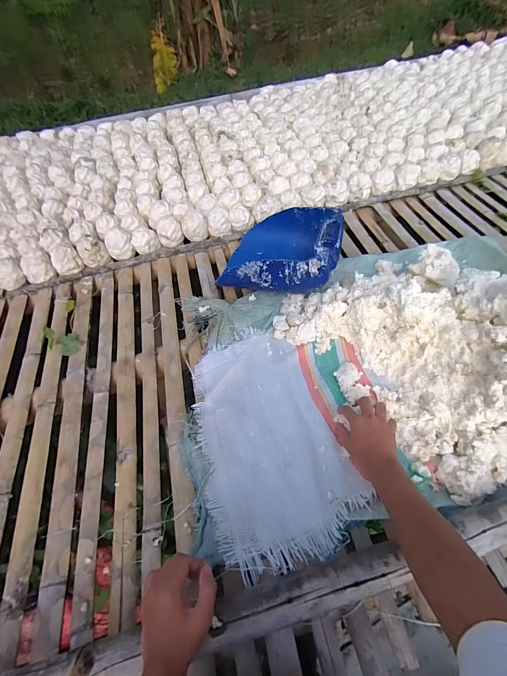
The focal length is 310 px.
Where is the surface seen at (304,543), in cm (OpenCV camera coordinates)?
(8.5, 34.0, 51.6)

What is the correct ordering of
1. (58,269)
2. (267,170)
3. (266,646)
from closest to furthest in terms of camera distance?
(266,646)
(58,269)
(267,170)

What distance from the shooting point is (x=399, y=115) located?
4.198 feet

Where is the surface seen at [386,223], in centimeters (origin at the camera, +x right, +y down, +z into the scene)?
(44.5, -38.4, 104.0)

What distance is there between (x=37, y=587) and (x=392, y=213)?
52.01 inches

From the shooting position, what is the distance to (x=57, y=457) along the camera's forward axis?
26.32 inches

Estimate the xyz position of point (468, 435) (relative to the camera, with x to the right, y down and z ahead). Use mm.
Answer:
(396, 179, 574)

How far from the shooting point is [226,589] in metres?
0.519

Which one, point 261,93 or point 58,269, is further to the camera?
point 261,93

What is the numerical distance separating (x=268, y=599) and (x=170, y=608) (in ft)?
0.451

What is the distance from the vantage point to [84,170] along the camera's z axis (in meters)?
1.198

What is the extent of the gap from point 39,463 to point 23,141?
142.5 cm

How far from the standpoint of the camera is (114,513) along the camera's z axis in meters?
0.603

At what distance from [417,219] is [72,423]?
46.26 inches

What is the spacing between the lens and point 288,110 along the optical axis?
1.390 meters

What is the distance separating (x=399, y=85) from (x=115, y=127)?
51.49 inches

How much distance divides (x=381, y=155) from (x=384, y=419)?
3.342 ft

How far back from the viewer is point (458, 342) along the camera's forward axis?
63.0 cm

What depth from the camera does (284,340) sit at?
799mm

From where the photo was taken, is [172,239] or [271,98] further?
[271,98]

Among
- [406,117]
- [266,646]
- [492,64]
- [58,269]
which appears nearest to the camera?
[266,646]

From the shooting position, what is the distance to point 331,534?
0.516 metres
